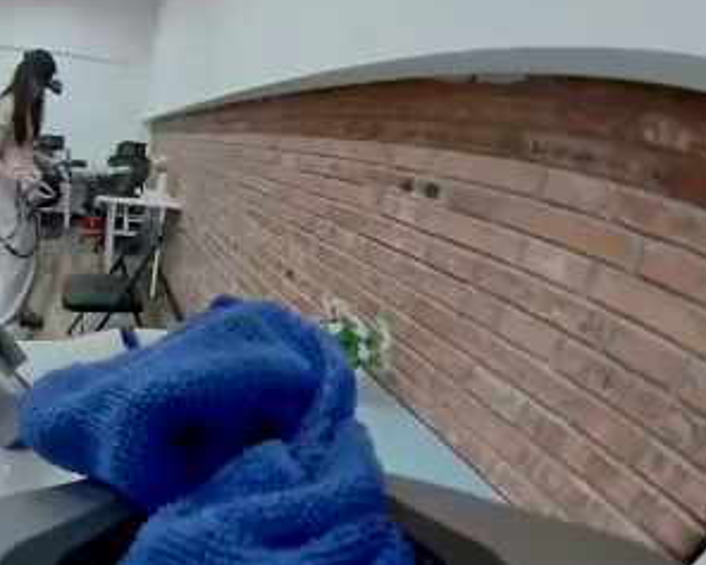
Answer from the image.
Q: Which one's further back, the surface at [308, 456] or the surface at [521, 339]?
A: the surface at [521, 339]
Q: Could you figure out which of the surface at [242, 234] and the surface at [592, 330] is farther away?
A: the surface at [242, 234]
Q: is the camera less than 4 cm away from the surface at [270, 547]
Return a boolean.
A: false
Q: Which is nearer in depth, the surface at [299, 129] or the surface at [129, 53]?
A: the surface at [299, 129]
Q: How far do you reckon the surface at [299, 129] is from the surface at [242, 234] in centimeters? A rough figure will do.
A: approximately 55 cm
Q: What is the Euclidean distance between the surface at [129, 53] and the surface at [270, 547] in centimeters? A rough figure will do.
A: approximately 501 cm
